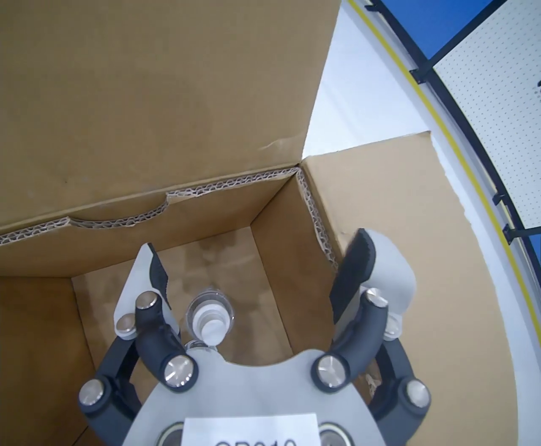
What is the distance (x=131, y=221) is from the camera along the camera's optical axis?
138mm

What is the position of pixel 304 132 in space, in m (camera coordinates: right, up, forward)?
(0.024, 0.056, 0.120)

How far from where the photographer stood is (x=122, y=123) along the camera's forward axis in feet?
0.252

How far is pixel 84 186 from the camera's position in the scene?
0.098 metres

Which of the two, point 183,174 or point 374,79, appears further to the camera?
point 374,79

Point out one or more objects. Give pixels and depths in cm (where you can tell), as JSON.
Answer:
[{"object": "white cap", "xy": [211, 315]}, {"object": "box", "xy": [148, 105], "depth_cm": 7.4}]

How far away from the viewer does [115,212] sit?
123 mm

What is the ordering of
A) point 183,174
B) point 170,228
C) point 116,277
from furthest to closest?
point 116,277
point 170,228
point 183,174

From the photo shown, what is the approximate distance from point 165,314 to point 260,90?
10.1 cm

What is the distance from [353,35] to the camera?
4.736ft

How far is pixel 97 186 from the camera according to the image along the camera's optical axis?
4.01 inches

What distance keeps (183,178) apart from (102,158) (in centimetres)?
4.1

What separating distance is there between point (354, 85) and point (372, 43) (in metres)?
0.580

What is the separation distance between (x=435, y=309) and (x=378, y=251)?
0.102 metres

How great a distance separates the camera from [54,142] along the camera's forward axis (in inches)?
2.85

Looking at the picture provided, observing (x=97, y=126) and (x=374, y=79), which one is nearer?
(x=97, y=126)

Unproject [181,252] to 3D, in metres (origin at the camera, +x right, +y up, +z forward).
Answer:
(-0.102, -0.033, 0.254)

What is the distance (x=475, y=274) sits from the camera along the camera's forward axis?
14.7 cm
